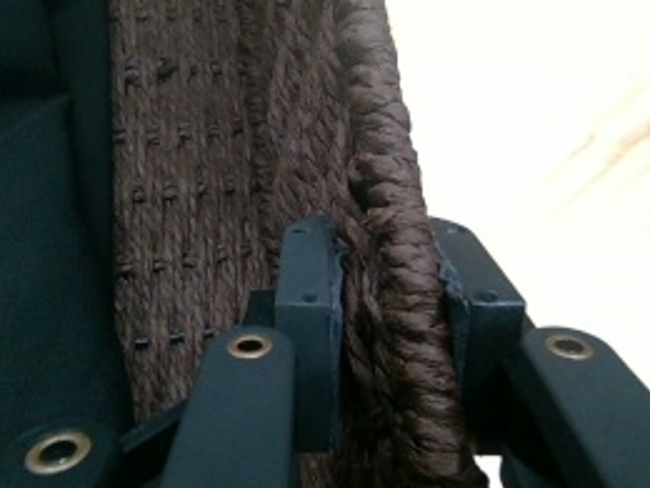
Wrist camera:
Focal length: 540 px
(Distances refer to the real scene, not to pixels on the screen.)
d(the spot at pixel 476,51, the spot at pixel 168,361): 199 mm
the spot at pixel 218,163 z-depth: 197 mm
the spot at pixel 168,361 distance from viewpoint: 171 mm
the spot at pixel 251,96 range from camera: 207 mm
